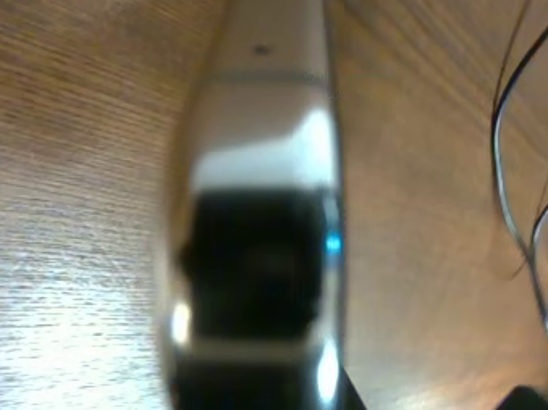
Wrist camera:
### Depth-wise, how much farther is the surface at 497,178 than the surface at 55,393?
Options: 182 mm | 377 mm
182 mm

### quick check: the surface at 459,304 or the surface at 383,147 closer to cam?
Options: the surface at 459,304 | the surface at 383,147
the surface at 383,147

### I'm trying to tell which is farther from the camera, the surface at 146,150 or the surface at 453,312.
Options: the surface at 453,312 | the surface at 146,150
the surface at 453,312

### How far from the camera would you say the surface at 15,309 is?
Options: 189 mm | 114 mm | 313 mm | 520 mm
189 mm

